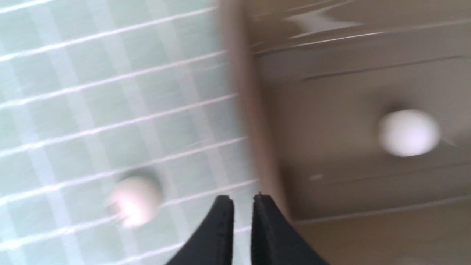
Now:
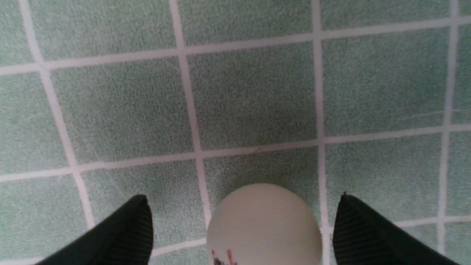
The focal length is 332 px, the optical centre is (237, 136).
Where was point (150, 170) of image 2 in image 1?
[85, 186]
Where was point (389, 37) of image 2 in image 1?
[181, 114]
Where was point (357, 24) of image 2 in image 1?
[166, 110]
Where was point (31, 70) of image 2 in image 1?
[32, 148]
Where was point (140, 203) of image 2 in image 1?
on the gripper
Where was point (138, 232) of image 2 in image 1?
on the gripper
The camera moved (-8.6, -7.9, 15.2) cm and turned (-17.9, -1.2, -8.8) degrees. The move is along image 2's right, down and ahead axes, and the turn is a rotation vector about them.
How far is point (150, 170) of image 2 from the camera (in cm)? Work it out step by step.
In image 1: (85, 186)
Lens distortion: small
Corrected for the turn = (85, 186) rotated by (17.9, 1.2, 8.8) degrees = (94, 58)
Parallax in y = 58 − 170 = -112 px
Pixels from centre = 58 − 136 = -78 px
Depth = (focal length × move down − pixels from centre × move ahead) / parallax = (332 × (-7.9) − (-78) × 15.2) / (-112) = (-2622.8 − (-1185.6)) / (-112) = -1437.2 / (-112) = 12.8 cm
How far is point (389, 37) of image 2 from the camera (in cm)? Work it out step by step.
In image 1: (181, 114)
Lens distortion: small
Corrected for the turn = (181, 114) rotated by (17.9, 1.2, 8.8) degrees = (197, -4)
Parallax in x = 197 − 389 = -192 px
Pixels from centre = 197 − 237 = -40 px
Depth = (focal length × move right − pixels from centre × move ahead) / parallax = (332 × (-8.6) − (-40) × 15.2) / (-192) = (-2855.2 − (-608)) / (-192) = -2247.2 / (-192) = 11.7 cm
